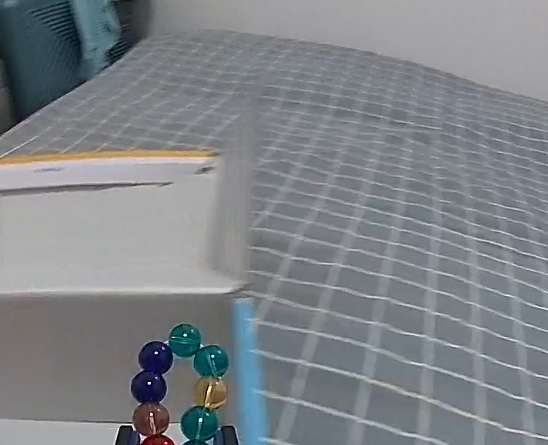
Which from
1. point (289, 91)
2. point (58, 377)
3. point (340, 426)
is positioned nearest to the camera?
point (58, 377)

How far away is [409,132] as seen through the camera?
0.827 metres

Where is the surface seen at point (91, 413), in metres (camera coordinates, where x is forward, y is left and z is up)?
(0.278, 0.119, -0.125)

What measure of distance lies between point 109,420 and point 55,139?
580 mm

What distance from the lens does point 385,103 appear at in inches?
35.54

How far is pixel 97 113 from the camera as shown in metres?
0.813

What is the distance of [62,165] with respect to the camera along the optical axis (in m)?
0.440

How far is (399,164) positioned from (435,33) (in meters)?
0.524

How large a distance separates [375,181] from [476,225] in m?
0.153

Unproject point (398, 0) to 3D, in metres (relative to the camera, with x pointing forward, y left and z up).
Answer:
(1.024, -0.312, 0.539)

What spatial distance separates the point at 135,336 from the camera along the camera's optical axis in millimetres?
244

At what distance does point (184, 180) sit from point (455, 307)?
29.5cm

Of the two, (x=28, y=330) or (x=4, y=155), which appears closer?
(x=28, y=330)

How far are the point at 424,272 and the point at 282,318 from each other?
181 millimetres

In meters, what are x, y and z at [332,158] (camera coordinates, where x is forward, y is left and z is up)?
(0.715, -0.089, 0.098)

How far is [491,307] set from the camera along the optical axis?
0.454 meters

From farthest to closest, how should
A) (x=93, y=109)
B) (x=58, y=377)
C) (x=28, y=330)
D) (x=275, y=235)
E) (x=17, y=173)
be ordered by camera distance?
1. (x=93, y=109)
2. (x=275, y=235)
3. (x=17, y=173)
4. (x=58, y=377)
5. (x=28, y=330)

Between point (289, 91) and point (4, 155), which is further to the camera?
point (289, 91)

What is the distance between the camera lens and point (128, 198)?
45.2 cm

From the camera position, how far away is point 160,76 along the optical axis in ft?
3.188

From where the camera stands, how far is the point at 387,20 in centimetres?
105.7

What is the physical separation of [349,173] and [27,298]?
528 mm

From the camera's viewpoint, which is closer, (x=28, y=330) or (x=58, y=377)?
(x=28, y=330)
